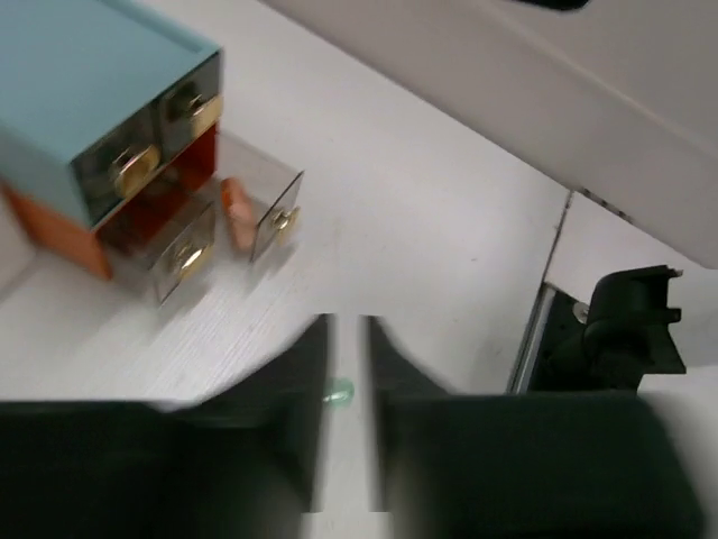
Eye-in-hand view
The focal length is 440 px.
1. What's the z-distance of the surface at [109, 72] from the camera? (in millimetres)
Depth: 301 millimetres.
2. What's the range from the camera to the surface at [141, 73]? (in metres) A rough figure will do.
That's 0.31 metres.
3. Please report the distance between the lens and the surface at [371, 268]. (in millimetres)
Approximately 463 millimetres.
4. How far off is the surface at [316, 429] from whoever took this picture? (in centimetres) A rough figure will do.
10 centimetres from the camera.
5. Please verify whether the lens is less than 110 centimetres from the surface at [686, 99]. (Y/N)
Y
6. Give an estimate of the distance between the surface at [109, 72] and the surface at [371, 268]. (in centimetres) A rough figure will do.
I get 28 centimetres.
